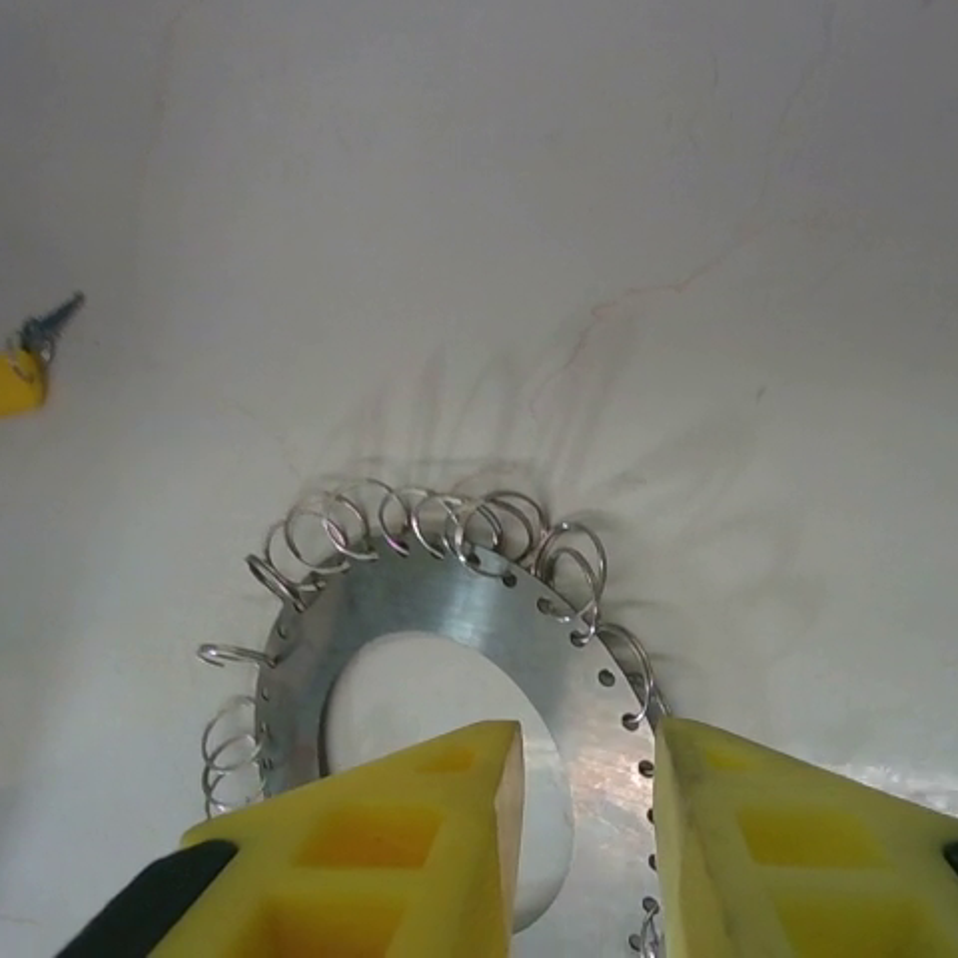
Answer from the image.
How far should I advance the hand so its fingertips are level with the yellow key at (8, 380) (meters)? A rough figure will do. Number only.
0.19
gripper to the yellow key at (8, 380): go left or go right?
left
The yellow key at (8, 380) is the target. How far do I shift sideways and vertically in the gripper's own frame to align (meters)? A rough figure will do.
left: 0.21 / down: 0.02
